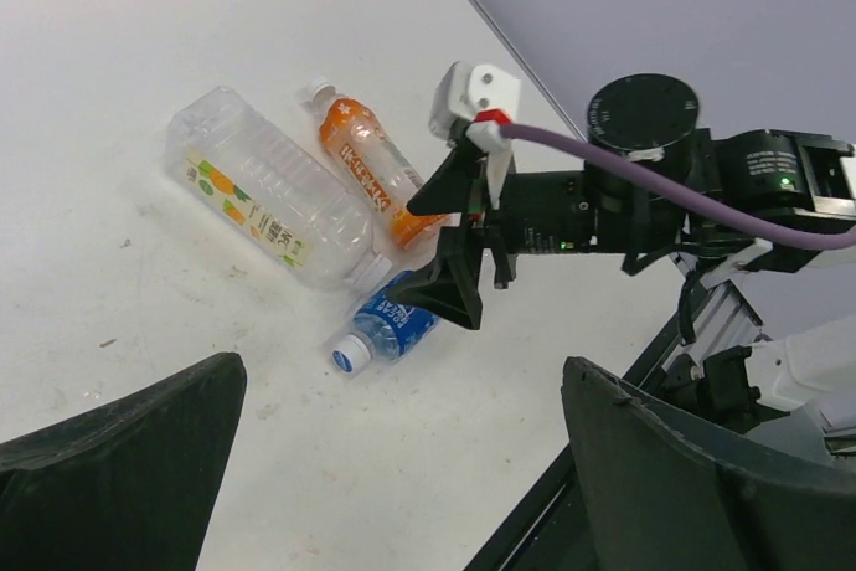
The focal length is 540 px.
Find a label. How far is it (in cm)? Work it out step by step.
Pixel: (209, 180)
Endpoints: (187, 165), (306, 261)
Size in pixels = √((306 - 187)² + (261 - 165)²) = 153 px
Physical size ≈ 13.6 cm
Distance from the camera = focal length × physical size / size in pixels = 540 × 13.6 / 153 = 48.0 cm
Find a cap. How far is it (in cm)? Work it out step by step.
Pixel: (366, 282)
Endpoints: (360, 291), (385, 257)
Size in pixels = √((385 - 360)² + (291 - 257)²) = 42 px
Physical size ≈ 4.0 cm
Distance from the camera = focal length × physical size / size in pixels = 540 × 4.0 / 42 = 51.4 cm
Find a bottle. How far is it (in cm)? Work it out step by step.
Pixel: (235, 160)
Endpoints: (179, 113), (378, 282)
Size in pixels = √((378 - 179)² + (282 - 113)²) = 261 px
Physical size ≈ 22.8 cm
Distance from the camera = focal length × physical size / size in pixels = 540 × 22.8 / 261 = 47.2 cm
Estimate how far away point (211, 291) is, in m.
0.492
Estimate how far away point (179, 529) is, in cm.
11.1
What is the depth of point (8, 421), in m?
0.387
